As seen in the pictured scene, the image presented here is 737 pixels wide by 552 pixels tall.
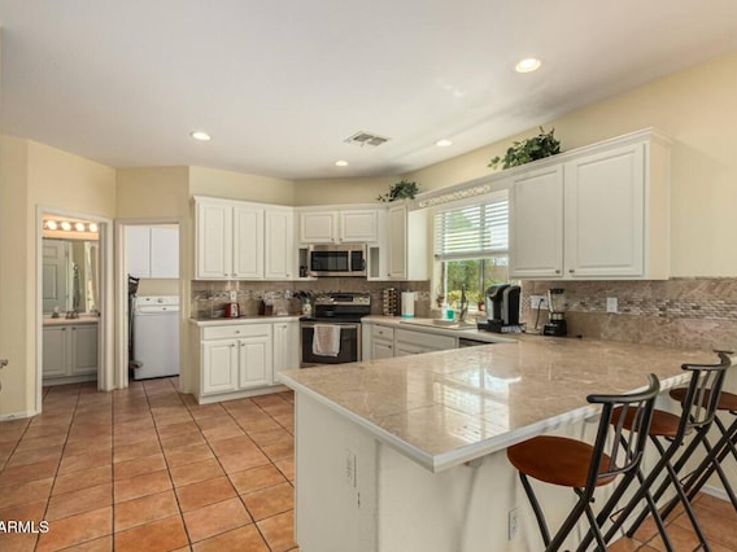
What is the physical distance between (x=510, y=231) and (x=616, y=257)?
0.91m

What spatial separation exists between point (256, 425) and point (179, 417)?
843 mm

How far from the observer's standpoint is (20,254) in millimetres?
3902

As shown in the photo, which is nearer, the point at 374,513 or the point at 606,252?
the point at 374,513

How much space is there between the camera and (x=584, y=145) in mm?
3053

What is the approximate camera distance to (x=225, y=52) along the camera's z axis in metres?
2.39

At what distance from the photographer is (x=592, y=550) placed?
1.91 meters

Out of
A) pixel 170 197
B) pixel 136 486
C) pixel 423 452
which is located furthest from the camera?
pixel 170 197

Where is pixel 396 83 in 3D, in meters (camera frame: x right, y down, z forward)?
(0.19, -1.32, 2.75)

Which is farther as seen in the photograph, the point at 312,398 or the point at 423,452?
the point at 312,398

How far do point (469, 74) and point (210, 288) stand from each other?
148 inches

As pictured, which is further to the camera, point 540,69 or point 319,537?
point 540,69

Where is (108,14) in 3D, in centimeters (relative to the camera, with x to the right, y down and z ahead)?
(-133, -133, 205)

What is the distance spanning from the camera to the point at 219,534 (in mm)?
2112

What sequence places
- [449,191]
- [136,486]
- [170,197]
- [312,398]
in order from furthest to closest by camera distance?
[170,197]
[449,191]
[136,486]
[312,398]

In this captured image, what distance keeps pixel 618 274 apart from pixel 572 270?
31 cm

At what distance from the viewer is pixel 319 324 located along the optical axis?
185 inches

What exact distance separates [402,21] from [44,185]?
158 inches

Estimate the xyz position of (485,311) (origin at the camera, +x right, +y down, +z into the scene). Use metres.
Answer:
(1.15, 0.35, 3.92)

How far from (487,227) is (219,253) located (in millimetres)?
3008

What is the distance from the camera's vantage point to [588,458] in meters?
1.49

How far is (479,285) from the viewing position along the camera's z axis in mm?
4168

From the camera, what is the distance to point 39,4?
1.99 metres
